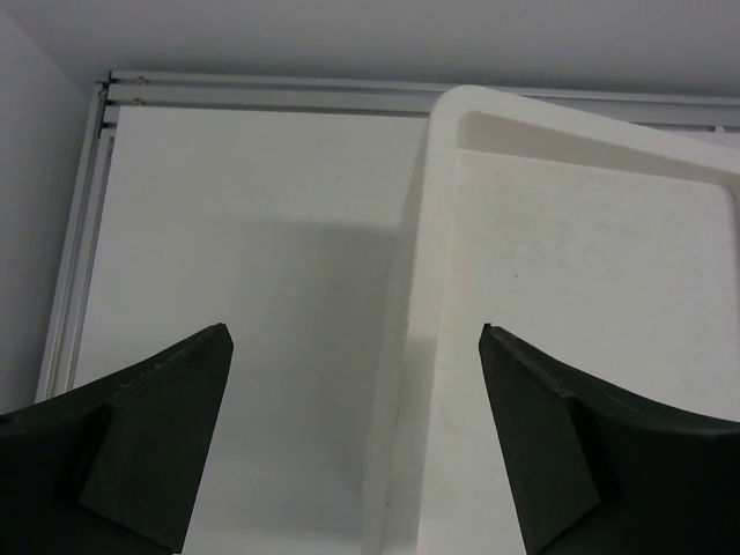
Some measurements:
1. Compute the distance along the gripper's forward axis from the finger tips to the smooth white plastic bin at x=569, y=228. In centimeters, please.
9.2 cm
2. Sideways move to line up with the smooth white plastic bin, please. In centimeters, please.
11.1 cm right
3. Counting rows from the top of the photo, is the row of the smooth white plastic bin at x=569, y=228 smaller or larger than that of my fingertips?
smaller
